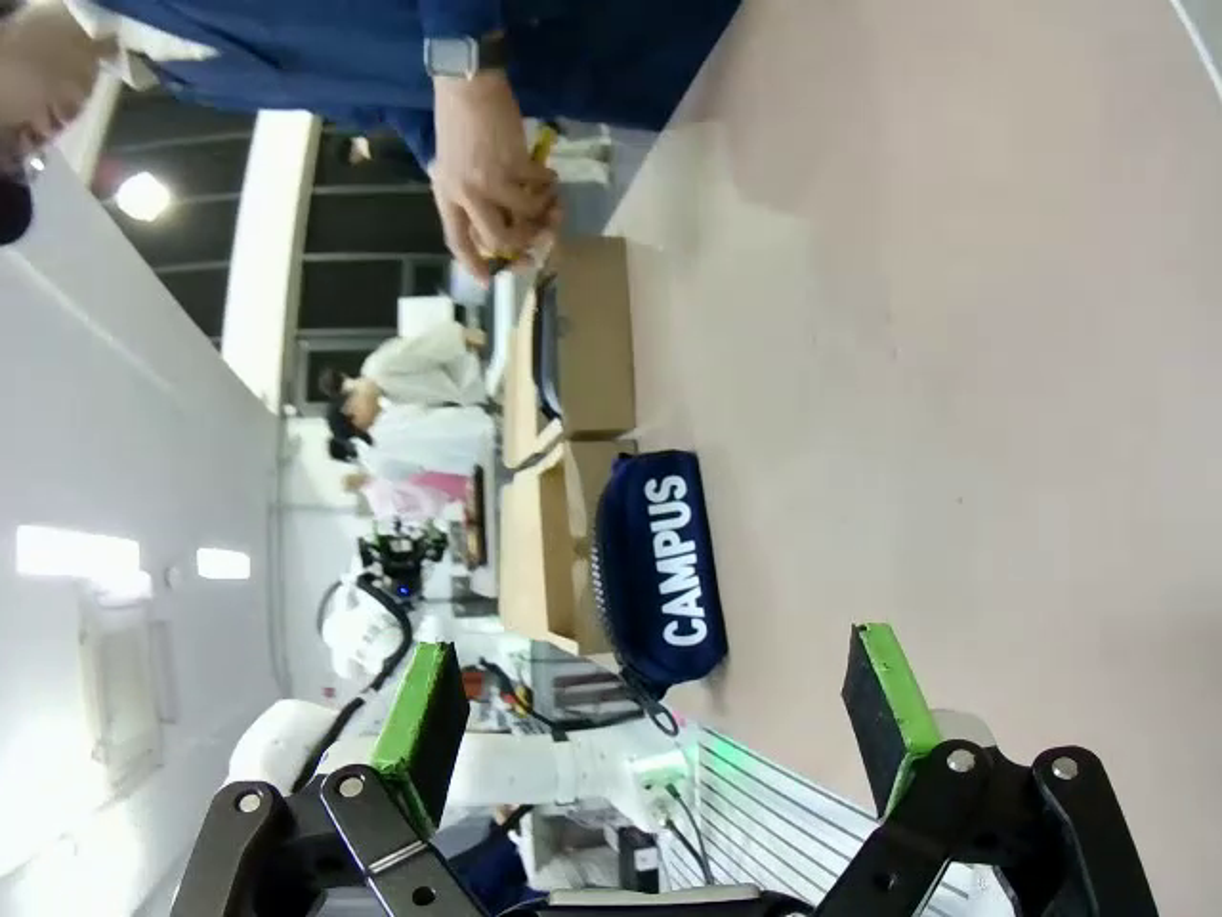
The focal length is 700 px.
Q1. Measure the width of the navy pouch from the image. No need to be exact. Tell me briefly.
A1. Looks like 105 millimetres.

Q2. distance from camera to the navy pouch? No need to be exact. Tell me briefly.
A2. That's 605 millimetres.

Q3. I'd like the real length of the navy pouch, please. No need to be exact. Tell me briefly.
A3. Looks like 201 millimetres.

